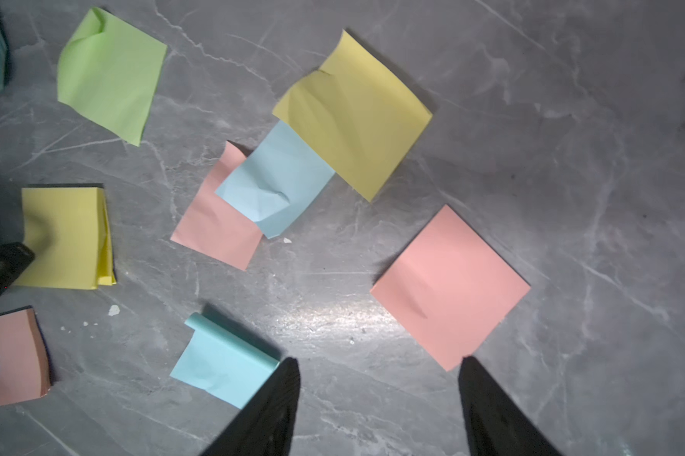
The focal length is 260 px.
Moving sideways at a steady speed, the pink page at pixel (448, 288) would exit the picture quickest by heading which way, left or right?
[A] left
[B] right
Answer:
B
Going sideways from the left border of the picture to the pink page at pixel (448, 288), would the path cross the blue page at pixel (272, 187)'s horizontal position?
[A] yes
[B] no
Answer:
A
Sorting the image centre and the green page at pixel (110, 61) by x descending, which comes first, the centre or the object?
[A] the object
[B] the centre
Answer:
B
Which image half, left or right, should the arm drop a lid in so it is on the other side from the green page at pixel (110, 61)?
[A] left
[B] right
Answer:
B
